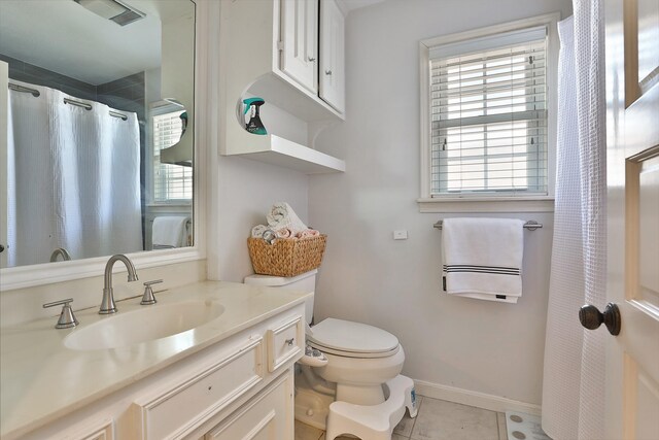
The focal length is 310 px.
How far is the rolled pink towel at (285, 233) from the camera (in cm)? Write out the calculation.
Edge pixels: (275, 234), (295, 232)
Physical size: about 9.6 cm
Size in pixels = sqrt((295 - 275)^2 + (234 - 232)^2) = 20 px
Distance from the camera = focal length * physical size / size in pixels = 310 * 9.6 / 20 = 148.8 cm
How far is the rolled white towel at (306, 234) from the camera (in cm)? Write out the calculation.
Edge pixels: (295, 235), (320, 233)
Physical size: about 13.2 cm
Size in pixels = sqrt((320 - 295)^2 + (235 - 233)^2) = 25 px
Distance from the camera = focal length * physical size / size in pixels = 310 * 13.2 / 25 = 163.7 cm
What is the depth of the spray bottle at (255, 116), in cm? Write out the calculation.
Edge pixels: (253, 97), (255, 134)
Physical size: about 17.1 cm
Size in pixels = sqrt((255 - 253)^2 + (134 - 97)^2) = 37 px
Distance from the camera = focal length * physical size / size in pixels = 310 * 17.1 / 37 = 143.3 cm
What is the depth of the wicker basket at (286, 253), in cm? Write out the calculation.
Edge pixels: (248, 254), (325, 250)
Physical size: about 36.9 cm
Size in pixels = sqrt((325 - 248)^2 + (254 - 250)^2) = 77 px
Distance from the camera = focal length * physical size / size in pixels = 310 * 36.9 / 77 = 148.6 cm
